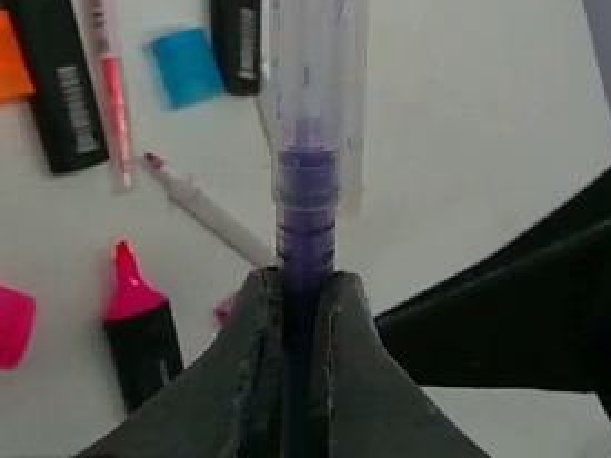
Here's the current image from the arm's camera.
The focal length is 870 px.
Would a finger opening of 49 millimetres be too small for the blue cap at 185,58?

no

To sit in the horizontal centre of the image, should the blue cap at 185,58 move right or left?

right

